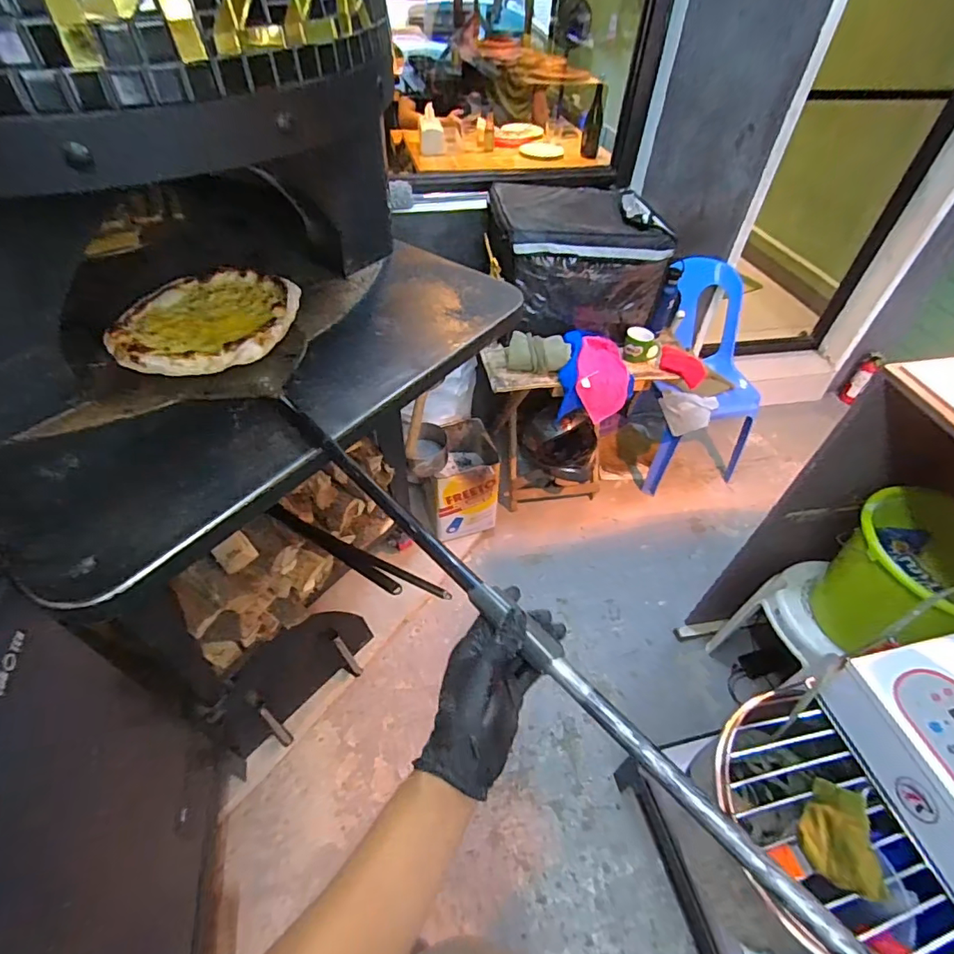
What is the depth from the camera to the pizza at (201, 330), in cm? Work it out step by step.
Opposite edges: (104, 345), (300, 304)
Physical size across the line of sight ≈ 31.2 cm
Size in the image = √((300 - 104)² + (345 - 304)²) = 200 px
Focal length ≈ 510 px
Depth = focal length × physical size / size in the image = 510 × 31.2 / 200 = 79.6 cm
